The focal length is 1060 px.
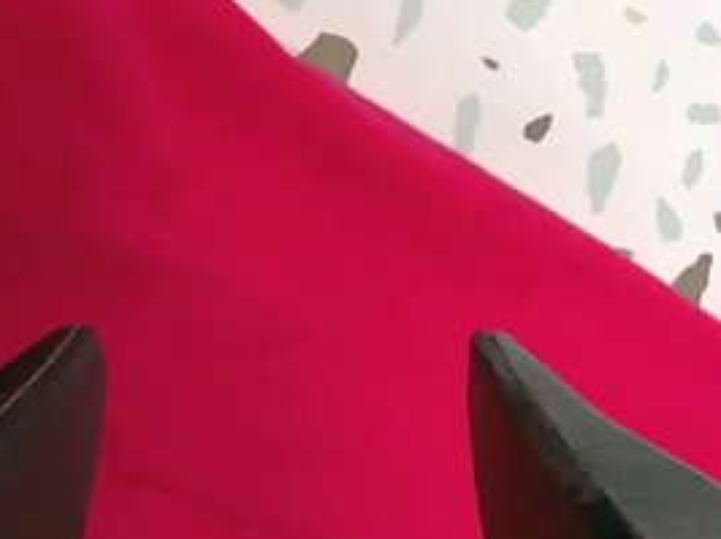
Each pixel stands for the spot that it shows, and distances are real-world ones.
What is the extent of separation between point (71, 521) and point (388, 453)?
0.461ft

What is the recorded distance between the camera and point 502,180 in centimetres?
27.4

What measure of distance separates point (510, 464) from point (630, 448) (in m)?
0.017

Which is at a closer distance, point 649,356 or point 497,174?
point 497,174

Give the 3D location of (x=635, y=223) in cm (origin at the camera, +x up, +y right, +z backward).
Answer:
(1.4, 7.9, -30.4)

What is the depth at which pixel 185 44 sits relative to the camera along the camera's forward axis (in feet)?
0.723

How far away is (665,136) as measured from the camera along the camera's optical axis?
305 mm

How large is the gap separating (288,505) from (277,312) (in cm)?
4.6

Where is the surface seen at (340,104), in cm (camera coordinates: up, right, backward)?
(3.9, -0.5, -24.3)

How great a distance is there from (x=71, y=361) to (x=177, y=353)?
0.339 ft

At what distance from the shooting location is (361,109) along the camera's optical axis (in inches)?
9.73

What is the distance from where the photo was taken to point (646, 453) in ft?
0.333

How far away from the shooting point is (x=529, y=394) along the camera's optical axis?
11.7 centimetres

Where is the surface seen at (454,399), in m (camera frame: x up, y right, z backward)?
(-0.033, 0.024, -0.274)

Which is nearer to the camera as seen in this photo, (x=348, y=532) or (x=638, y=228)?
(x=348, y=532)

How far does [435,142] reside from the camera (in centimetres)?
26.2

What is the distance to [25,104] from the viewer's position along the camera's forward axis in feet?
0.652

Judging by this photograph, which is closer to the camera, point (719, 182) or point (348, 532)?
point (348, 532)

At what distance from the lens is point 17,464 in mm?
108

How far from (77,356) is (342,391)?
0.420 feet

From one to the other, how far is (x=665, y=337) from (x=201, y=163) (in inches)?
6.01
